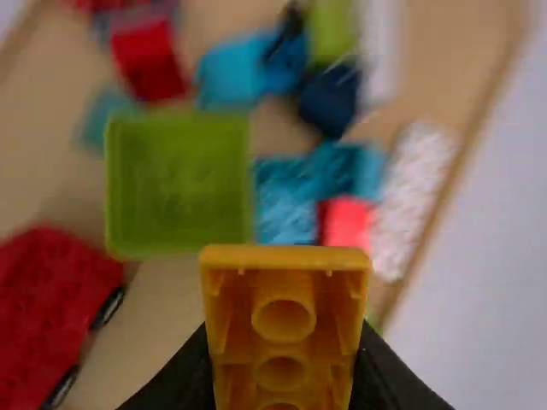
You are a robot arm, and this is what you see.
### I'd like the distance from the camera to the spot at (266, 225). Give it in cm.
around 18.8 centimetres

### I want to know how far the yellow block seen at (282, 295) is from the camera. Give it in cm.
around 6.8 centimetres

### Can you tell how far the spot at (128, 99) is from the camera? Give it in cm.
around 19.6 centimetres

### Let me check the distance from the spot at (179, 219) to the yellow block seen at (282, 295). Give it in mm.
around 121 millimetres

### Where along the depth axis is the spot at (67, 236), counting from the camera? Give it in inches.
around 7.1 inches

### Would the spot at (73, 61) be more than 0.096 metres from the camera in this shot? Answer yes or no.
yes

